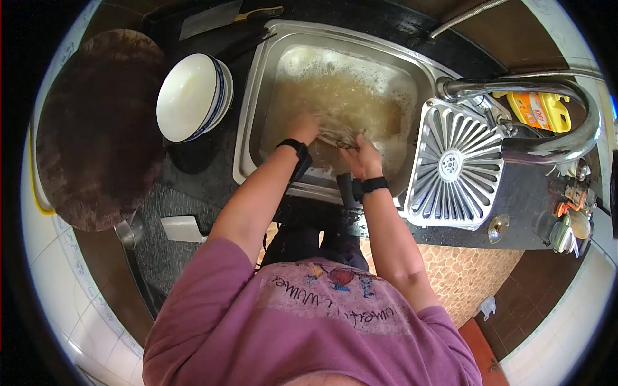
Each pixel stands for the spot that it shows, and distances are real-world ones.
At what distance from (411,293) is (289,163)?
31.5 cm

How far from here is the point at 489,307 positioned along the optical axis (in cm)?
150.8

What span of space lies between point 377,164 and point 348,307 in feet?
0.935

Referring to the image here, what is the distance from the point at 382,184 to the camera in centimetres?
37.9

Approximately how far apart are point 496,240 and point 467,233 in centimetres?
14.7

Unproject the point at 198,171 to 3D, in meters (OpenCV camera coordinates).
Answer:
(-0.331, -0.062, 0.444)

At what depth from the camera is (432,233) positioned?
1.670ft

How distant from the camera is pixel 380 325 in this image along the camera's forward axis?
0.180m

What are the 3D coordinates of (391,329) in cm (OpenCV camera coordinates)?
(7.4, 14.9, 17.5)

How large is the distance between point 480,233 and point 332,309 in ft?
2.058

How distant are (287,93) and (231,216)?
14.76 inches

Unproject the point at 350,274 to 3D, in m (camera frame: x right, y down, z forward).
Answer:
(0.041, 0.121, 0.285)

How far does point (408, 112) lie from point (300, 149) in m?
0.335

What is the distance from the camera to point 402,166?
52.6cm

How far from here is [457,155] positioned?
1.601 ft

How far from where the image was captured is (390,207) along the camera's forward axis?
0.359 m

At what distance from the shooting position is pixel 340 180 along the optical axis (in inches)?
14.87

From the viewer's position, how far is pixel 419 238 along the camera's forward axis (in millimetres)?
515
